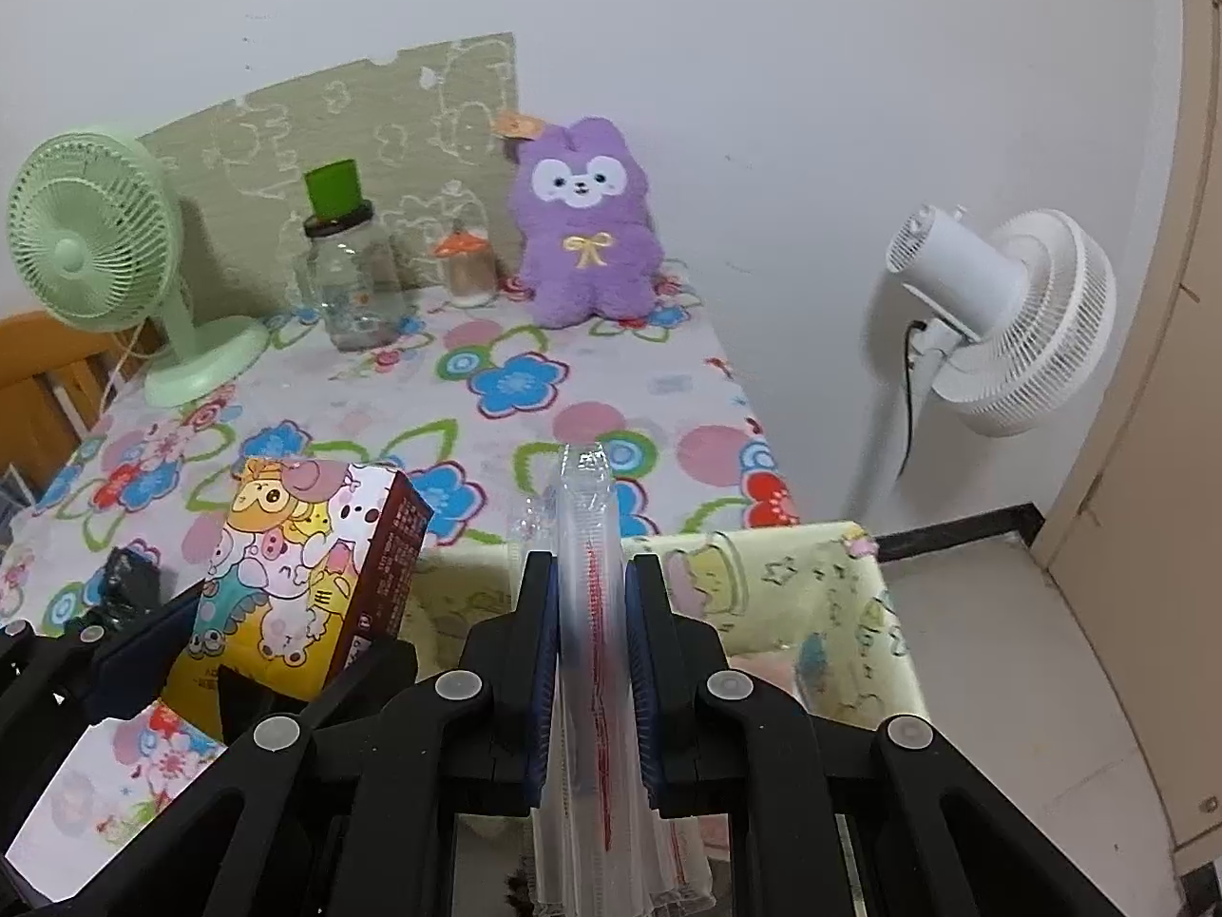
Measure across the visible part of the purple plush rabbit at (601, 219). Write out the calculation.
True size ≈ 12.3 cm
Edge pixels: (522, 230), (648, 213)
Apparent size = √((648 - 522)² + (230 - 213)²) = 127 px
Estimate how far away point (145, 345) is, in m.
0.635
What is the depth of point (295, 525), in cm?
11.8
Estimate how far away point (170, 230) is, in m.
0.408
